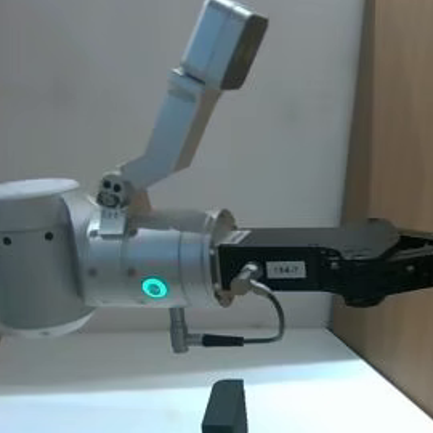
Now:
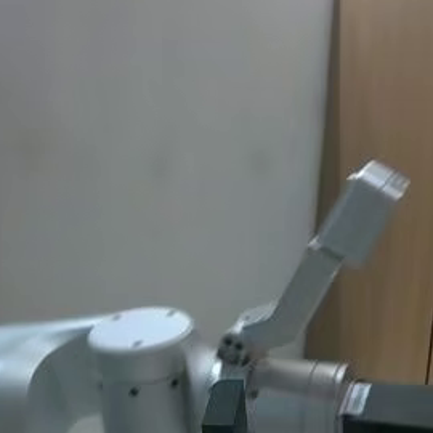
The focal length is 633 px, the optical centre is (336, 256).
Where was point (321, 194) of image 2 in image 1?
[350, 147]
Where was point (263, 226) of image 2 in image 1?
[292, 178]
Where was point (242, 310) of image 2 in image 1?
hidden
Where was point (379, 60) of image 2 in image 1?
[415, 8]
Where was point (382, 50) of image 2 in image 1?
out of view
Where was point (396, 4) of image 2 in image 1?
out of view
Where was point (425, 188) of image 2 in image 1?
out of view
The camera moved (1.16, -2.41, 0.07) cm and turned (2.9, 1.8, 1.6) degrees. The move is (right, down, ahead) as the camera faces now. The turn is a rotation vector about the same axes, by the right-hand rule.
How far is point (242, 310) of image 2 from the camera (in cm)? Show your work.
Match in image 1: hidden, so can't triangulate
Depth by eye ≈ 102.1 cm
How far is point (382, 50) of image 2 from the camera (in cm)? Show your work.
Match in image 1: out of view, so can't triangulate
Depth by eye ≈ 86.2 cm
